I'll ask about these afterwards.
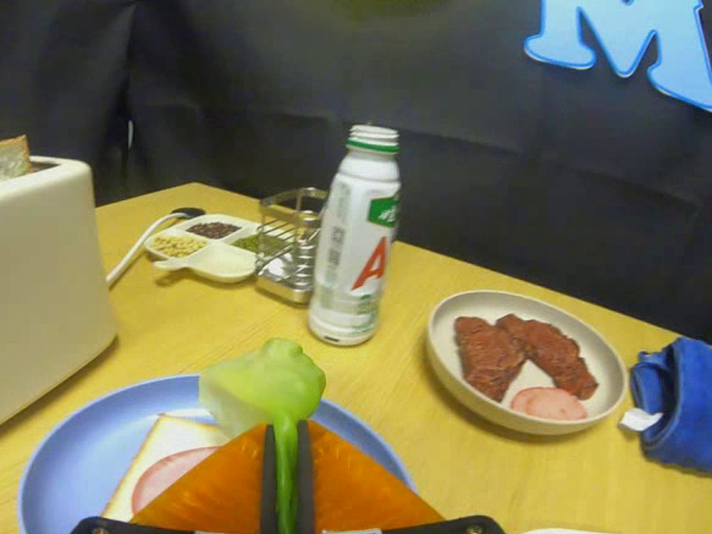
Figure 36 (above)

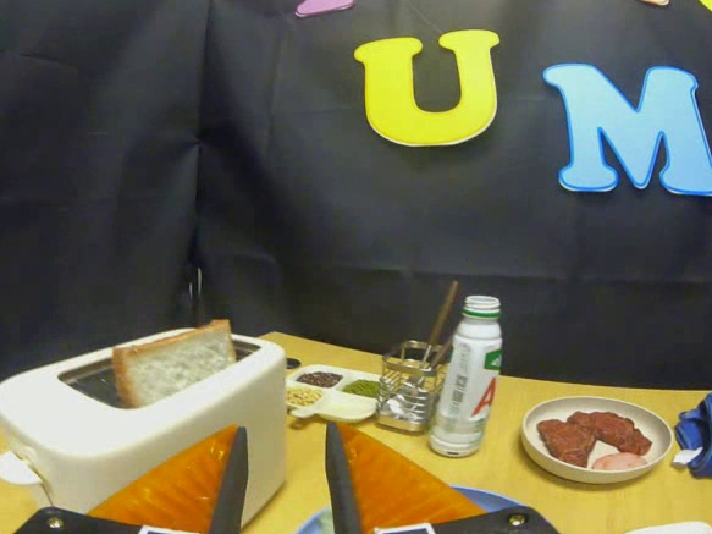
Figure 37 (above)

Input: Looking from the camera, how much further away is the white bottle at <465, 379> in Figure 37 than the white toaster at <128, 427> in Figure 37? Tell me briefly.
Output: By about 23.1 cm.
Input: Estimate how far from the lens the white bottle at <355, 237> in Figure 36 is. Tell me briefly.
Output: That's 30.4 cm.
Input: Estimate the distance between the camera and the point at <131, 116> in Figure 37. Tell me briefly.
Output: Close to 71.1 cm.
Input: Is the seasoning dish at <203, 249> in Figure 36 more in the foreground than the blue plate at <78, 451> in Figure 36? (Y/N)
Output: N
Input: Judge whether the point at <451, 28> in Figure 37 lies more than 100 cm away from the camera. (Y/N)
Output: N
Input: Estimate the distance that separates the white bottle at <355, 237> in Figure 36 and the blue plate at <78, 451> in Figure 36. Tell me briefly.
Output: Estimated: 25.6 cm.
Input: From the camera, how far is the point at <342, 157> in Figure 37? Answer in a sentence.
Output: The camera is 77.9 cm from the point at <342, 157> in Figure 37.
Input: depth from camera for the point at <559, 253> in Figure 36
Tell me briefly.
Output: It's 55.7 cm away.
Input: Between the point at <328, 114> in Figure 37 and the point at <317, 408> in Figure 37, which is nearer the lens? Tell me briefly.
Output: The point at <317, 408> in Figure 37 is the nearer one.
